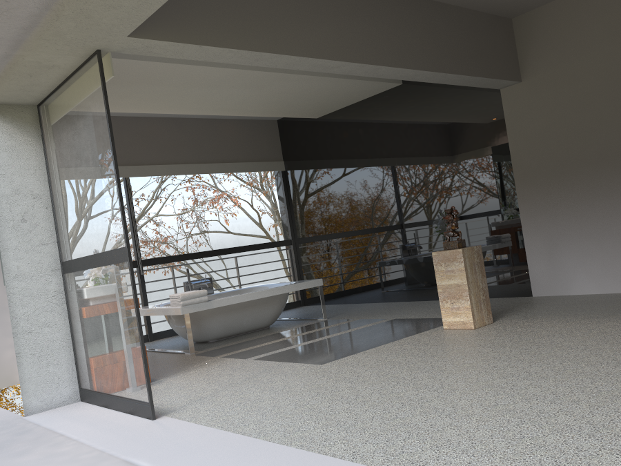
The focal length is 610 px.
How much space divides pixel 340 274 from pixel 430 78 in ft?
12.8

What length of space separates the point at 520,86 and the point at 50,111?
4680 millimetres

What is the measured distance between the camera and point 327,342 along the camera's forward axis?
5.71 metres

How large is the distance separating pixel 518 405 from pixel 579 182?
154 inches

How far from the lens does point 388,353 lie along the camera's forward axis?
471 cm

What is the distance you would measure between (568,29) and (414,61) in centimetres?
187

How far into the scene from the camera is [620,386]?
9.74 ft

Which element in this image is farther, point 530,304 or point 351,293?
point 351,293

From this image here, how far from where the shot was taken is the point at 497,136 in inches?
269

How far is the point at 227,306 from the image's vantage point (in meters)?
6.89

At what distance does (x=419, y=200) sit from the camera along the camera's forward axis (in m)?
7.77

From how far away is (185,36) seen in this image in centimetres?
395

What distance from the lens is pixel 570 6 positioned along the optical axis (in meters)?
6.06

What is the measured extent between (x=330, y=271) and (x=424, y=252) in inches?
72.7

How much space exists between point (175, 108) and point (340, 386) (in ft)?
15.1

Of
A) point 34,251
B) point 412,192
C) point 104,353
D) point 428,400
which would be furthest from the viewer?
point 412,192

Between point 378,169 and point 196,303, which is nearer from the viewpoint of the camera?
point 196,303

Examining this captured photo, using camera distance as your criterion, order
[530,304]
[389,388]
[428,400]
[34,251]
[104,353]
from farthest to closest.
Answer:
[530,304], [34,251], [389,388], [428,400], [104,353]

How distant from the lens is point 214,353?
6.12 metres

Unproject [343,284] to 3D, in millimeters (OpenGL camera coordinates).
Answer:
(484, -764, -9010)

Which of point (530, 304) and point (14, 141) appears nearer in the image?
point (14, 141)

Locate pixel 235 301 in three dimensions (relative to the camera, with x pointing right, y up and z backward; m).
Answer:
(-0.82, -0.75, -6.72)

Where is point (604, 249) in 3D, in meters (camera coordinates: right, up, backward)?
(2.92, -0.16, -6.03)
